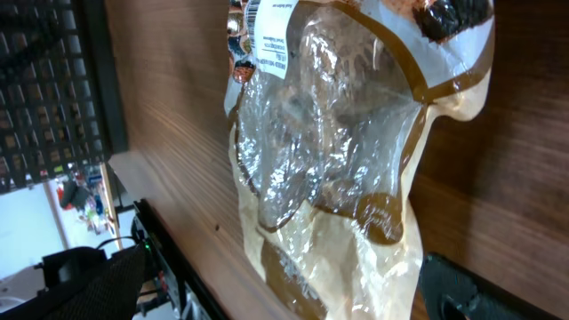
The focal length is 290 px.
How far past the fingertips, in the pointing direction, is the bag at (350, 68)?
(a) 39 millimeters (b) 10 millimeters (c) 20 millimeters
(a) 39 millimeters
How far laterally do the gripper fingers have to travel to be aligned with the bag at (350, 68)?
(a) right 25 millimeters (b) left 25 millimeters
(a) right 25 millimeters
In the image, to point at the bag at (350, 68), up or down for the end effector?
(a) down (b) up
(b) up
